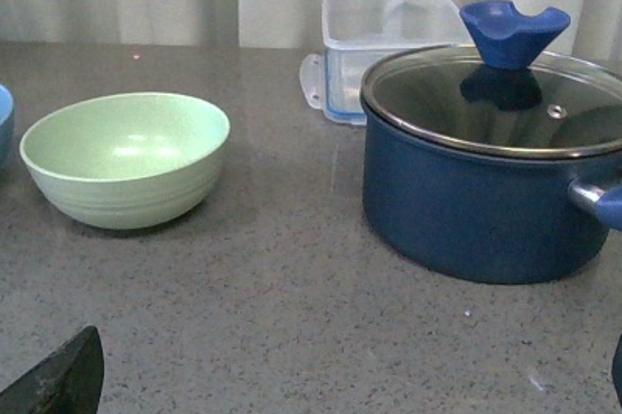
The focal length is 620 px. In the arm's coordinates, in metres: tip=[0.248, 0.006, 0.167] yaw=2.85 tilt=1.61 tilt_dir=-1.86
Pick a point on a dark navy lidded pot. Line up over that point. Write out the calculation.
Dark navy lidded pot: pixel (507, 175)
Where the gripper would land: below the image
Gap right in the image: about 0.097 m
Gap up in the image: about 0.212 m
Image right, in the arm's axes = (cos(yaw), sin(yaw)) = (cos(2.85), sin(2.85)) = (-0.958, 0.287)
Image up, in the arm's axes = (-sin(yaw), cos(yaw)) = (-0.287, -0.958)
Move = gap right * image right + gap up * image up = 0.097 * (-0.958, 0.287) + 0.212 * (-0.287, -0.958) = (-0.154, -0.175) m
New position = tip + move = (0.248, 0.006) + (-0.154, -0.175) = (0.094, -0.169) m
Distance to move = sqrt((-0.154)^2 + (-0.175)^2) = 0.233 m
Already lined up (within 0.02 m)? 0.233 >= 0.02, so no
